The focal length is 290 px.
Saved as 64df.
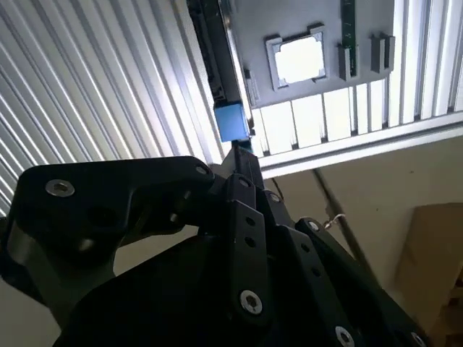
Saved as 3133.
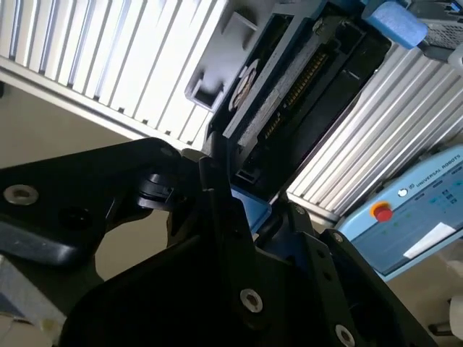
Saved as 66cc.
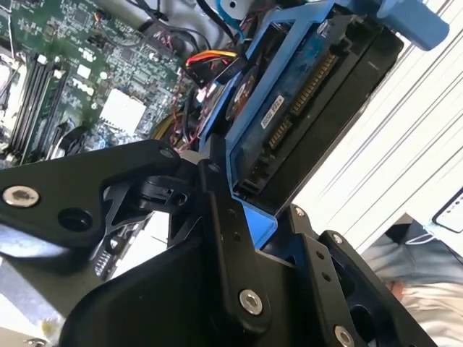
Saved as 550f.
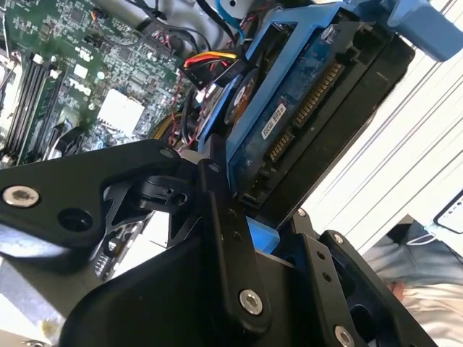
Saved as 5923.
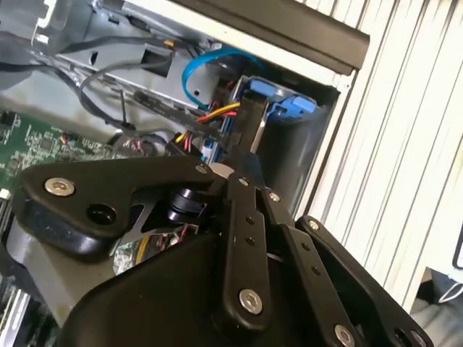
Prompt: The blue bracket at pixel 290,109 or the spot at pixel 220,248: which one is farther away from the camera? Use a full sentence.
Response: Looking at the blue bracket at pixel 290,109 and the spot at pixel 220,248, the one further back is the blue bracket at pixel 290,109.

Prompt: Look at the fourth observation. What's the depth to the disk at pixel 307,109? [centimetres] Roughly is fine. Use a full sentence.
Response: Relative to the camera, the disk at pixel 307,109 sits at a depth of 10 cm.

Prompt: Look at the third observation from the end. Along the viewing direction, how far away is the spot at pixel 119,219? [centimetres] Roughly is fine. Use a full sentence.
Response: The camera depth at the spot at pixel 119,219 is 10 cm.

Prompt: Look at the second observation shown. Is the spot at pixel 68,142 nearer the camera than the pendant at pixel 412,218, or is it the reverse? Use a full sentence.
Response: From the camera's viewpoint, the closer of the spot at pixel 68,142 and the pendant at pixel 412,218 is the pendant at pixel 412,218.

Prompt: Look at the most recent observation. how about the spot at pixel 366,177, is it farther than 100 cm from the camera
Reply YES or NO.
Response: NO

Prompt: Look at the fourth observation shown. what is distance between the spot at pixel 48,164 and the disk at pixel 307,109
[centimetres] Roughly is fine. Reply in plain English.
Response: Straight-line distance, the spot at pixel 48,164 to the disk at pixel 307,109: 8 cm.

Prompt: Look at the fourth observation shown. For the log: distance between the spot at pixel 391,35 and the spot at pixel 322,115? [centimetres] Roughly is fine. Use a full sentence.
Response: The straight-line distance between the spot at pixel 391,35 and the spot at pixel 322,115 is 3 cm.

